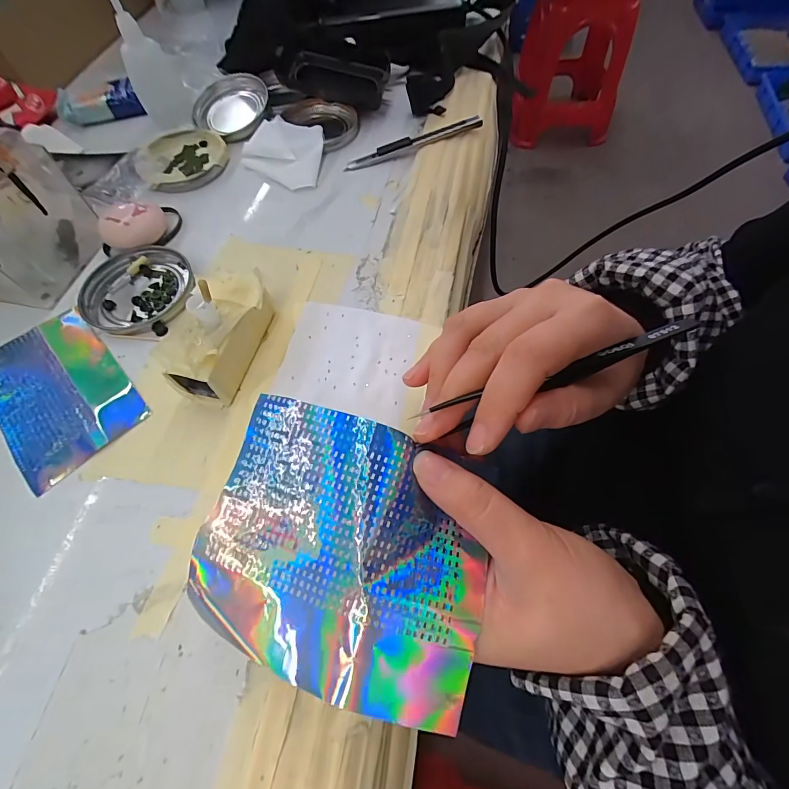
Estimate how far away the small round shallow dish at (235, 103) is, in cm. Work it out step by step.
Edge pixels: (193, 108), (267, 107)
True size ≈ 7.5 cm
Apparent size = √((267 - 193)² + (108 - 107)²) = 74 px
Focal length ≈ 380 px
Depth = focal length · true size / apparent size = 380 · 7.5 / 74 = 38.5 cm
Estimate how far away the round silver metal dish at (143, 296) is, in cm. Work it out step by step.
Edge pixels: (79, 291), (191, 290)
True size ≈ 8.5 cm
Apparent size = √((191 - 79)² + (291 - 290)²) = 112 px
Depth = focal length · true size / apparent size = 380 · 8.5 / 112 = 28.8 cm
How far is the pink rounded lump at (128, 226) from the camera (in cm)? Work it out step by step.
Edge pixels: (98, 230), (166, 220)
True size ≈ 5.4 cm
Apparent size = √((166 - 98)² + (230 - 220)²) = 69 px
Depth = focal length · true size / apparent size = 380 · 5.4 / 69 = 29.7 cm
